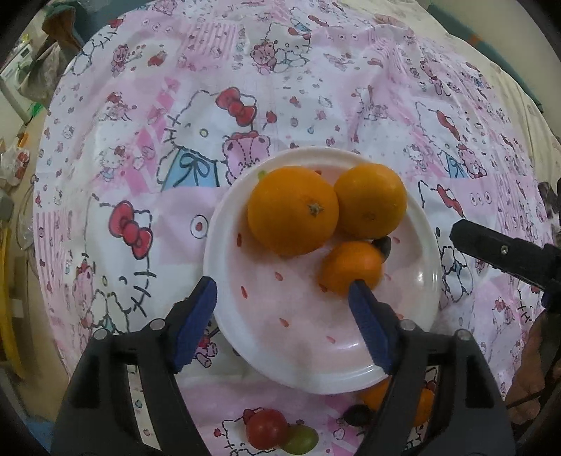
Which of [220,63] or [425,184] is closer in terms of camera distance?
[425,184]

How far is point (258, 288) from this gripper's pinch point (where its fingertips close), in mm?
29

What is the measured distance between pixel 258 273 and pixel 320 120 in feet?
0.514

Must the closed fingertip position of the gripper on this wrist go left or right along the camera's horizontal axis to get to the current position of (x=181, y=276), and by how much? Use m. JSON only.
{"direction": "left", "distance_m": 0.072}

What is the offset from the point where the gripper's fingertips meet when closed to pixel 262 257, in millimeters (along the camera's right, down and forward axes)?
(-14, -11, 30)

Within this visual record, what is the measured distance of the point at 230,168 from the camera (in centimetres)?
17.5

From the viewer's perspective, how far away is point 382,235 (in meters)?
0.159

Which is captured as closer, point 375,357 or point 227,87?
point 375,357

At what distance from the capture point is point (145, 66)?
0.185 m

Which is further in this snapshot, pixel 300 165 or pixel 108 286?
pixel 300 165

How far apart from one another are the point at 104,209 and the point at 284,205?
13.9 cm

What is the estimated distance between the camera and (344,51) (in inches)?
10.11

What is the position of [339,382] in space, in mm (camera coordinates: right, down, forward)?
(39, 108, 115)

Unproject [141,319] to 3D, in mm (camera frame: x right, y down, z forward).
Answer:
(-98, 66, 117)

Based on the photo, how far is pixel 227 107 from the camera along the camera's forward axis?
0.192 m

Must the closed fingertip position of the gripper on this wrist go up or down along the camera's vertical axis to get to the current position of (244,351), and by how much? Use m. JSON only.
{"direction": "down", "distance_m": 0.042}

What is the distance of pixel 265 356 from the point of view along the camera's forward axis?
11.8 cm

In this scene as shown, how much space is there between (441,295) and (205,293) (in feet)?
0.677

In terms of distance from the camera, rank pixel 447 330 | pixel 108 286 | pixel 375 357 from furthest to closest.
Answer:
1. pixel 447 330
2. pixel 108 286
3. pixel 375 357

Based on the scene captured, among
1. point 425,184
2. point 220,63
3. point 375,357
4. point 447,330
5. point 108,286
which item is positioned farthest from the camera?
point 220,63

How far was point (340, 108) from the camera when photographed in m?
0.203

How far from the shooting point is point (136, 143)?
0.519 ft

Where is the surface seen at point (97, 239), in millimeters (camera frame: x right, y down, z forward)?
(-140, 10, 119)

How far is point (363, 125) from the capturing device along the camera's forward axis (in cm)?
21.7

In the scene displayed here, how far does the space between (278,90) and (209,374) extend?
0.273m

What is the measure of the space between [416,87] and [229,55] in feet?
1.017

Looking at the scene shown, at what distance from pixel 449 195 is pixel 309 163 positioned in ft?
0.581
